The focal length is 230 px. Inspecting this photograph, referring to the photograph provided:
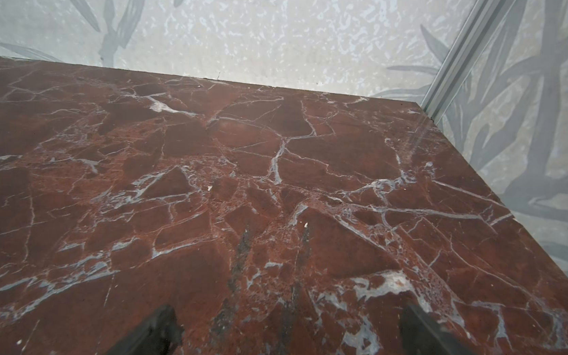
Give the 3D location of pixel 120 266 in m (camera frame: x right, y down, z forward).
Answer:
(-0.122, 0.062, 0.170)

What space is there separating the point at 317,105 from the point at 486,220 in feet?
0.872

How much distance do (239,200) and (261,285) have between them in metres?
0.082

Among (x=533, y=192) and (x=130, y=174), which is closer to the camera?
(x=130, y=174)

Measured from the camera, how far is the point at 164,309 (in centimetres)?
8.8

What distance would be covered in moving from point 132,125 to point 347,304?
0.994 feet

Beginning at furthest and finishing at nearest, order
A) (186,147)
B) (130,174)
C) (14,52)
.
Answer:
(14,52) > (186,147) > (130,174)

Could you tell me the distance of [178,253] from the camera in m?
0.182

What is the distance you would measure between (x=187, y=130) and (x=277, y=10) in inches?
9.18

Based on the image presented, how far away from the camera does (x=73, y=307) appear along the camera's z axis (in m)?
0.149

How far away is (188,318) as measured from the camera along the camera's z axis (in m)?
0.152

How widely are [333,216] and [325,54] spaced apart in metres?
0.301

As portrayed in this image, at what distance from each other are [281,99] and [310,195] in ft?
0.656

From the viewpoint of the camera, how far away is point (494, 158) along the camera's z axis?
0.344 meters

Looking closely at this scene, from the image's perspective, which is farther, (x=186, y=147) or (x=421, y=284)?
(x=186, y=147)

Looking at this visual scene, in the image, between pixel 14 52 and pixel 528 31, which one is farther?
pixel 14 52

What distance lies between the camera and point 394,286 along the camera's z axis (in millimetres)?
185

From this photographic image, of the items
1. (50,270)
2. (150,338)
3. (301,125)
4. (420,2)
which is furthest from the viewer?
(420,2)

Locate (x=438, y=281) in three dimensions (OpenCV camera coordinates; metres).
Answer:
(0.132, 0.084, 0.193)

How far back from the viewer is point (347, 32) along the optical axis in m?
0.390

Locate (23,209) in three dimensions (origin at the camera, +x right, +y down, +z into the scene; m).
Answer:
(-0.217, 0.025, 0.192)

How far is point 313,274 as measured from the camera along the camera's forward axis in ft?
0.604

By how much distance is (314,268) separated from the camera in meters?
0.188
